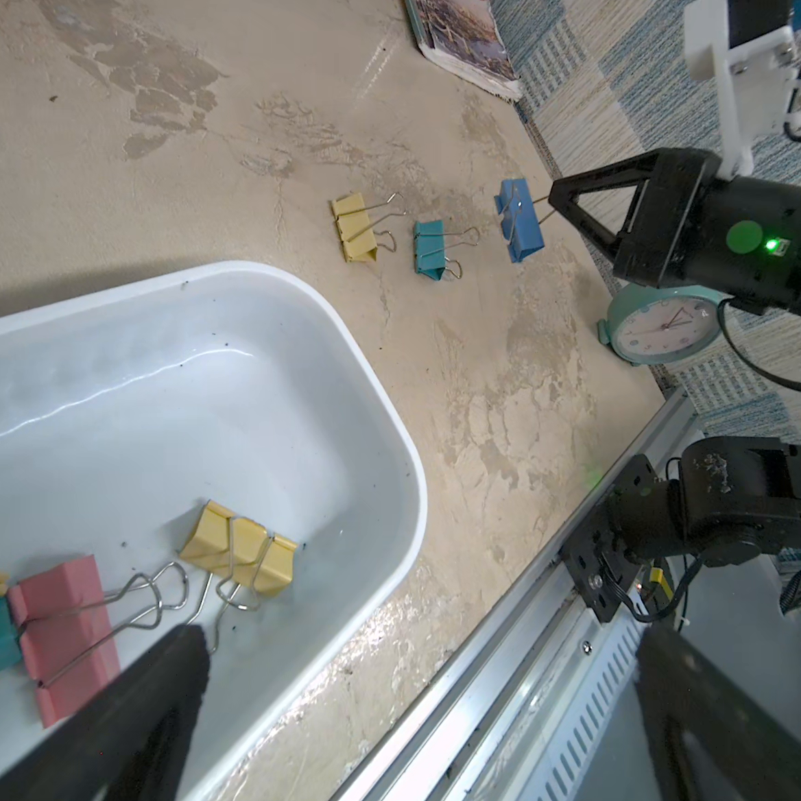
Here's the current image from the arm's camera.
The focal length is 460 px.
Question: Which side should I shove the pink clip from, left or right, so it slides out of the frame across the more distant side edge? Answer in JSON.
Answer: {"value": "left"}

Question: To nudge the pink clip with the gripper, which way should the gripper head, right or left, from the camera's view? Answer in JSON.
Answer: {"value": "left"}

